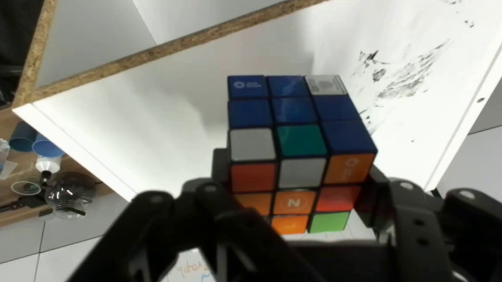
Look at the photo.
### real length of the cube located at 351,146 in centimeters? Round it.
It measures roughly 3 cm.

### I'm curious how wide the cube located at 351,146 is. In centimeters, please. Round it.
Close to 2 cm.

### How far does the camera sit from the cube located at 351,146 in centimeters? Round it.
13 cm, roughly.

